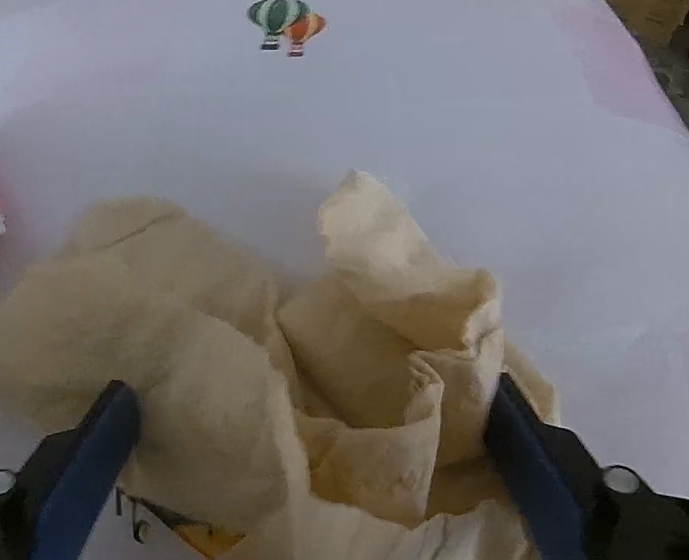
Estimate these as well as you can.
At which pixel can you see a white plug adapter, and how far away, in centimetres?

This photo doesn't show any white plug adapter.

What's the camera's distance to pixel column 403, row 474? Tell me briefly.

Roughly 8.8 cm from the viewpoint.

